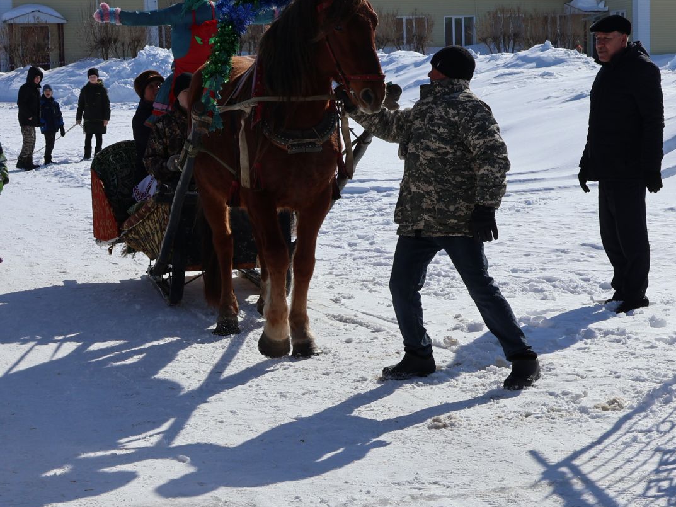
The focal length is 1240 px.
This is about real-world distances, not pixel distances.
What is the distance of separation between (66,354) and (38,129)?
71.7ft

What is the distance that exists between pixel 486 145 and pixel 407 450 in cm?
165

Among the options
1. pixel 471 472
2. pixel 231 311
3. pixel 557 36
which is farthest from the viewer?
pixel 557 36

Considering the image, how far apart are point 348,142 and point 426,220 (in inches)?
51.1

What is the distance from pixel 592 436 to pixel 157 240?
13.9ft

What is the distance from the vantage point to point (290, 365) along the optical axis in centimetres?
707

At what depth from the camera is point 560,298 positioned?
8597mm

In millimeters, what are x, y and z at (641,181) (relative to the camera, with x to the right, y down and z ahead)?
(1998, -478, 8098)

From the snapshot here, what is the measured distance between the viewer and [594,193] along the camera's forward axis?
13660mm

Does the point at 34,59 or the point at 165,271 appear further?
the point at 34,59

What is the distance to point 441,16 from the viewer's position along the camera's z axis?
48.0 meters

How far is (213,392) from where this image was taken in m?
6.52

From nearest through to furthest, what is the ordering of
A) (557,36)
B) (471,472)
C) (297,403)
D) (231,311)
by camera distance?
(471,472) < (297,403) < (231,311) < (557,36)

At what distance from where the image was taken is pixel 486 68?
2961 centimetres

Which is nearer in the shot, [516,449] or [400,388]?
[516,449]

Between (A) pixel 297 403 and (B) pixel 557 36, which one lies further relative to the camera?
(B) pixel 557 36

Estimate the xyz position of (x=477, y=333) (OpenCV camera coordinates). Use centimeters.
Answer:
(86, 49, 760)

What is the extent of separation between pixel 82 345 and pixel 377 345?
183cm

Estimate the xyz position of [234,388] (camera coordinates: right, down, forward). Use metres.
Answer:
(-0.55, 0.72, 6.60)

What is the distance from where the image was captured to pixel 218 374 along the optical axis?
22.6 feet

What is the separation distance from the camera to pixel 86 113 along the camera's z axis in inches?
797

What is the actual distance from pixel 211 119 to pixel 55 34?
40767 mm

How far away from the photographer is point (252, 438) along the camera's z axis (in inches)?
224
